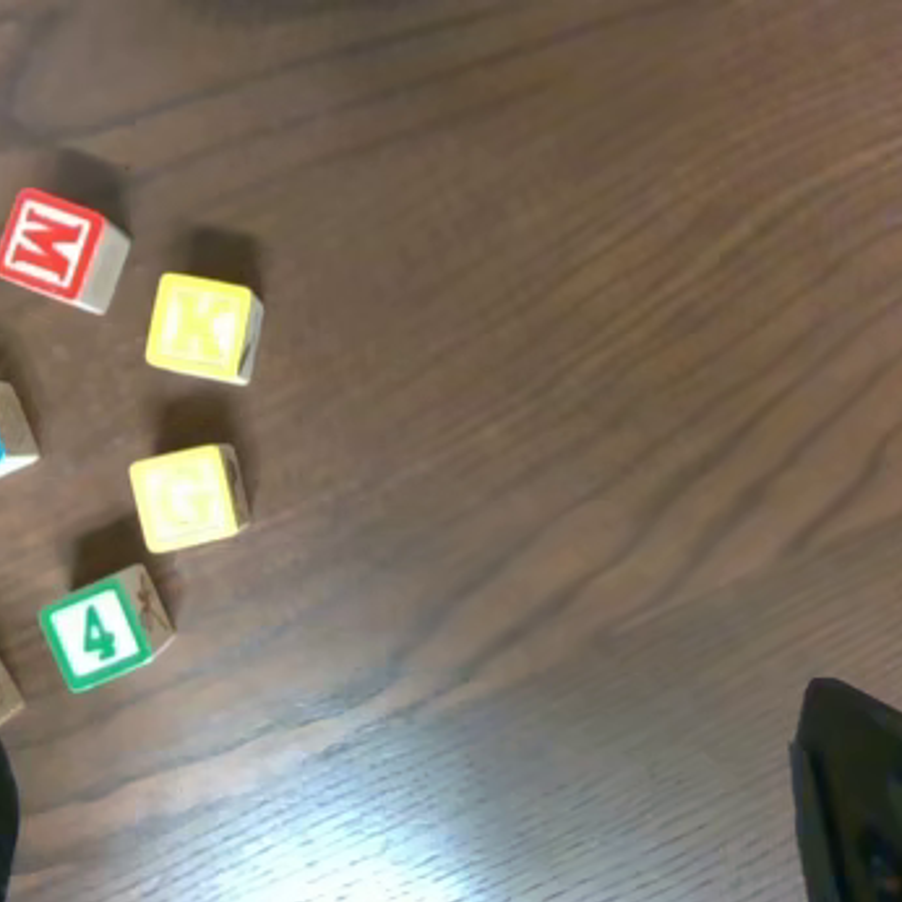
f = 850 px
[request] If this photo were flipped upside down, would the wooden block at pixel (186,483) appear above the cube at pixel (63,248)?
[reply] yes
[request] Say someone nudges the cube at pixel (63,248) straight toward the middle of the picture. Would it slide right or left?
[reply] right
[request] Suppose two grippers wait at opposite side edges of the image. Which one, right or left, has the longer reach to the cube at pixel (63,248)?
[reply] right
